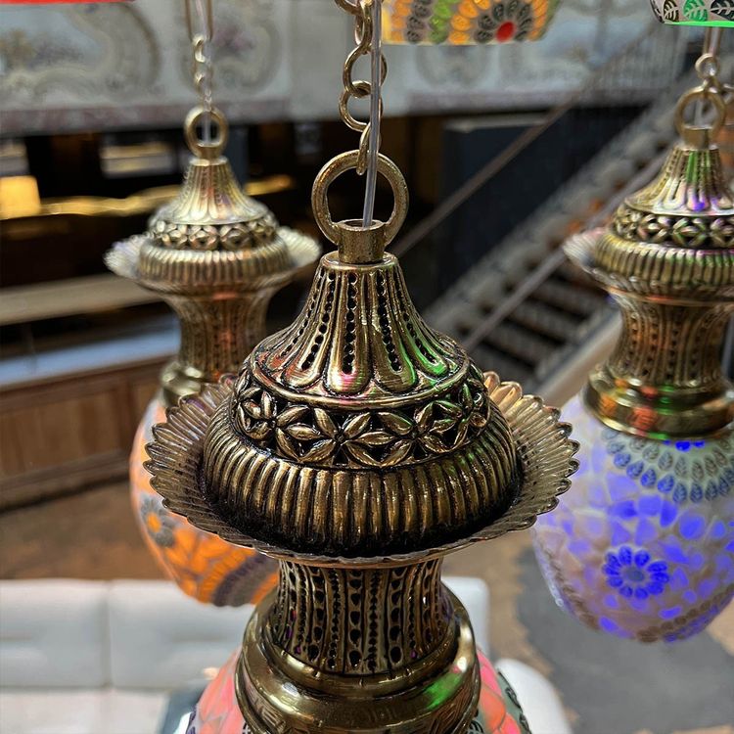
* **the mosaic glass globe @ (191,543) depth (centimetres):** 67.9
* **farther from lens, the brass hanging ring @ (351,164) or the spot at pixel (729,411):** spot at pixel (729,411)
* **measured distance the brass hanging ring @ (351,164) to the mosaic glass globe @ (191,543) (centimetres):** 32.5
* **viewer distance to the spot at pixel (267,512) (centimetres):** 42.4
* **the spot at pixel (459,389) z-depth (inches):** 17.1
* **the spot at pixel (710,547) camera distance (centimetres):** 64.2
